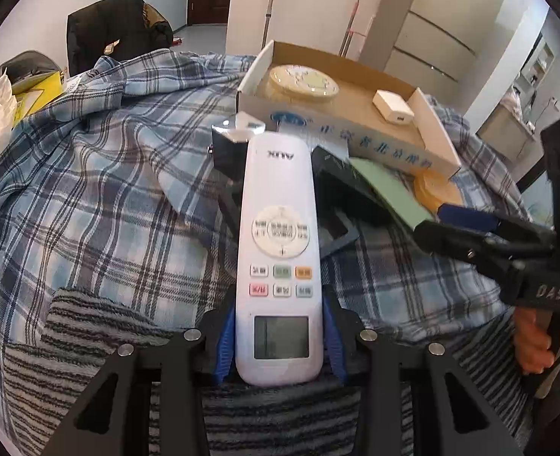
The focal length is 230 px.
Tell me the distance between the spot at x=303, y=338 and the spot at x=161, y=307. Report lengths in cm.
roughly 8.4 cm
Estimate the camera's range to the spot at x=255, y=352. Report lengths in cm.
roughly 8.8 cm
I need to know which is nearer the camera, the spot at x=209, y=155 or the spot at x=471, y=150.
the spot at x=209, y=155
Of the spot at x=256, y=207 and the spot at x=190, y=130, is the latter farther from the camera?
yes
